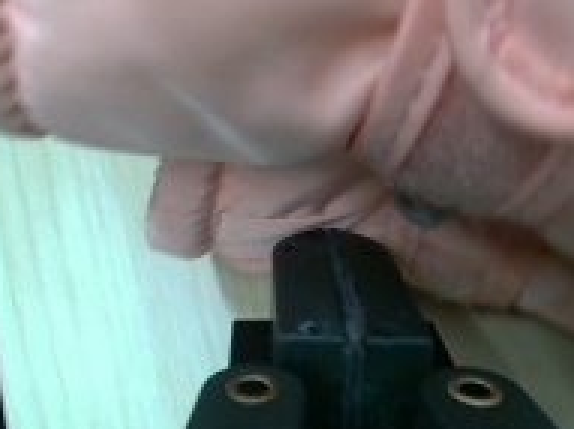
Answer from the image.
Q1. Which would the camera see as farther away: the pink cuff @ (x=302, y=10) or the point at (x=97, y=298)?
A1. The point at (x=97, y=298).

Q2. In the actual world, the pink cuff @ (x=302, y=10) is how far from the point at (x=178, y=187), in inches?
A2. ~1.8 inches.

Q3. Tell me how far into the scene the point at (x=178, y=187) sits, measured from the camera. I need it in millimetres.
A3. ~114 millimetres.

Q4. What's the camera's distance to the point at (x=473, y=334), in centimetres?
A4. ~11.9 centimetres.

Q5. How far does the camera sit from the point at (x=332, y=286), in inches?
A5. ~3.3 inches.

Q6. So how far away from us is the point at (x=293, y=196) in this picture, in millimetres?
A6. ~96 millimetres.

